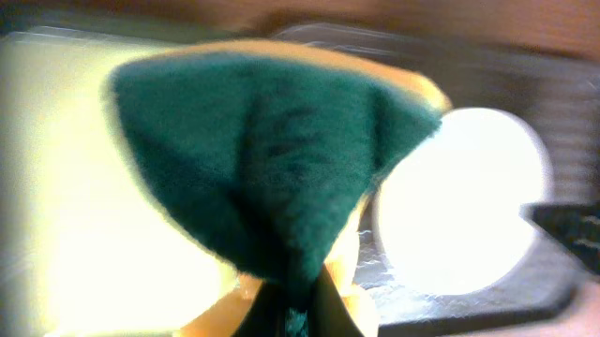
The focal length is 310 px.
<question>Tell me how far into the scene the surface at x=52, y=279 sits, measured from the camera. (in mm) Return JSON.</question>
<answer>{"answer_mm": 226}</answer>
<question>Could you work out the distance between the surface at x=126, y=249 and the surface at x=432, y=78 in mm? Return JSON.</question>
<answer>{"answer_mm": 311}</answer>
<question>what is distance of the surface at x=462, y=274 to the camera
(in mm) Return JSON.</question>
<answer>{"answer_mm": 337}</answer>
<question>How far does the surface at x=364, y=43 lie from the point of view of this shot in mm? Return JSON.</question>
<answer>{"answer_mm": 270}</answer>
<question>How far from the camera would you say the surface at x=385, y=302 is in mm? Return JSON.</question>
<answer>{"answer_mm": 315}</answer>
